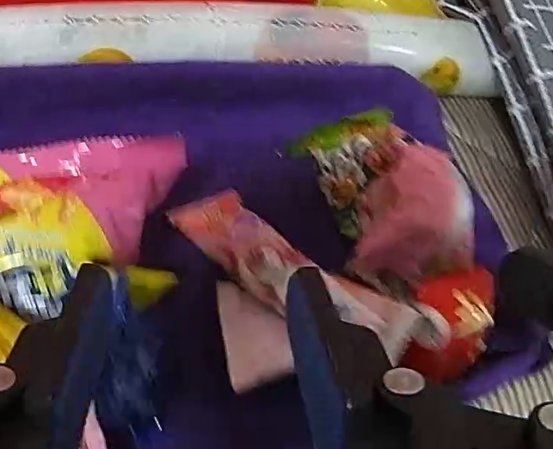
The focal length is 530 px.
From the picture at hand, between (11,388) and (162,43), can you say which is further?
(162,43)

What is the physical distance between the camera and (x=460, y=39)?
0.379 meters

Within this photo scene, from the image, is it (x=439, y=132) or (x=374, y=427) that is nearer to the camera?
(x=374, y=427)

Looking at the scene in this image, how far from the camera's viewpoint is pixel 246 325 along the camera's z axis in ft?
0.765

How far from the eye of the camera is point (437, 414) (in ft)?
0.252

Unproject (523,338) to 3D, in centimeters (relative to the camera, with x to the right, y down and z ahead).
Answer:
(13.6, 6.6, 26.5)

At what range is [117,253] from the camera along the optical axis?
0.182 meters

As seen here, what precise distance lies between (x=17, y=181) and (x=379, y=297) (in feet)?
0.518

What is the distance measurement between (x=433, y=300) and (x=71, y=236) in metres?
0.151

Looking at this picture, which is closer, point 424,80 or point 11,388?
point 11,388

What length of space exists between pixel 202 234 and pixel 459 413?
7.35 inches

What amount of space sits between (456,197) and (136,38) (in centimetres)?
17.8

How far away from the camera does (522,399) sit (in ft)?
0.953

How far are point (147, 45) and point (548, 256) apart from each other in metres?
0.218

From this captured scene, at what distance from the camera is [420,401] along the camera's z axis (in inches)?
3.14

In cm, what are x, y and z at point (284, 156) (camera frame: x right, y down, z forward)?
(0.5, -3.9, 30.4)

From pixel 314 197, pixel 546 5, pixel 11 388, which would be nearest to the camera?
pixel 11 388

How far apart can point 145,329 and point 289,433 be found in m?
0.092

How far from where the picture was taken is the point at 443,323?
0.222 metres

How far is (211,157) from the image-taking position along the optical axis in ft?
0.941

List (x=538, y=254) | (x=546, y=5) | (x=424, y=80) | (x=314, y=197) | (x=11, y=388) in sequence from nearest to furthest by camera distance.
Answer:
(x=11, y=388)
(x=538, y=254)
(x=314, y=197)
(x=424, y=80)
(x=546, y=5)

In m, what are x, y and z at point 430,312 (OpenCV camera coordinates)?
(0.066, 0.039, 0.220)

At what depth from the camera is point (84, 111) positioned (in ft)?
0.849
